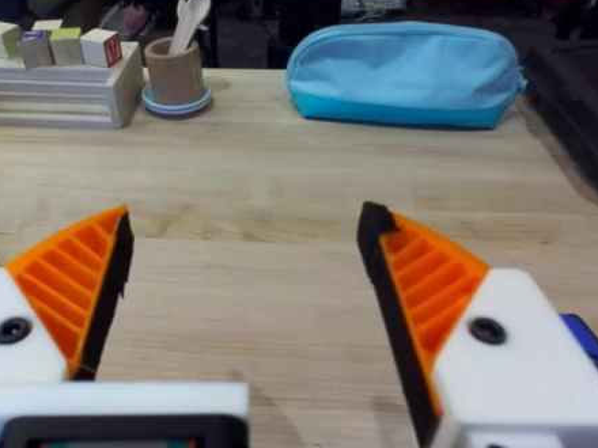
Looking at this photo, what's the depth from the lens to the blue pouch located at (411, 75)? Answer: 0.503 m from the camera.
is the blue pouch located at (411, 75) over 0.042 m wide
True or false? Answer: true
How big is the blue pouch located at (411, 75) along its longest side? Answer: It comes to about 0.242 m.
